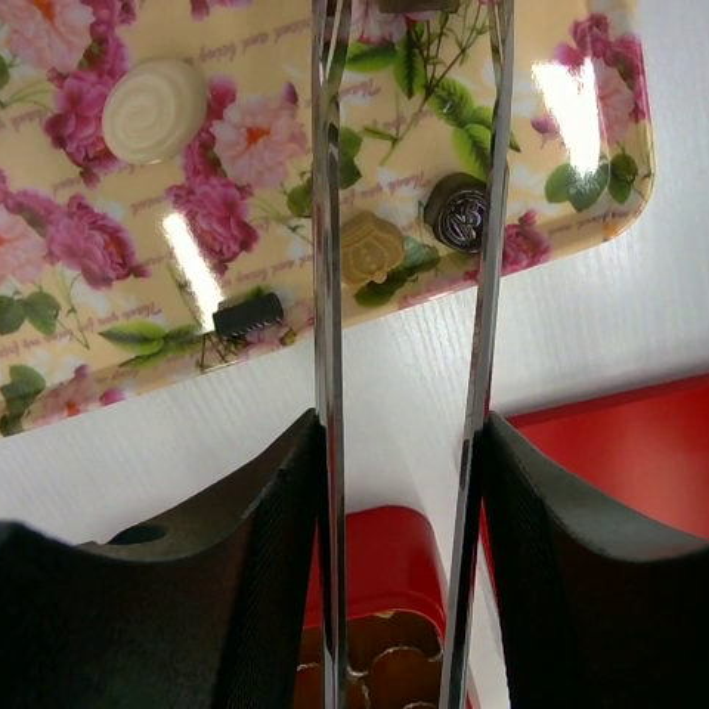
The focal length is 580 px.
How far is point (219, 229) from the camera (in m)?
0.215
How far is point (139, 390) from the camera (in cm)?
22.7
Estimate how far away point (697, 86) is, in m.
0.208
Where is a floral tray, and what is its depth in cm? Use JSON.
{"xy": [105, 262], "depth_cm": 21.8}
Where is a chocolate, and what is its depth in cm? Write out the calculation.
Pixel: (457, 207)
Endpoints: (449, 247), (460, 173)
Size in pixels = sqrt((460 - 449)^2 + (247 - 173)^2) = 75 px
Real size ≈ 2.7 cm
Distance = focal length * real size / size in pixels = 580 * 2.7 / 75 = 20.9 cm
